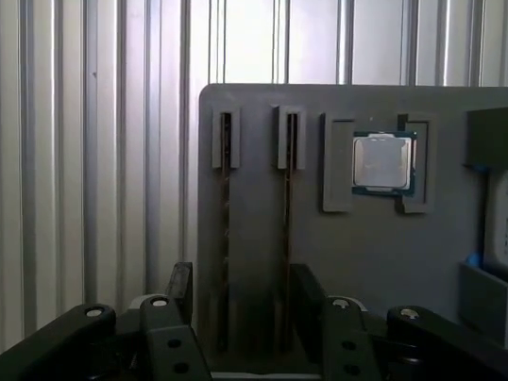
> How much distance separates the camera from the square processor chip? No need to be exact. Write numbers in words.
eight inches
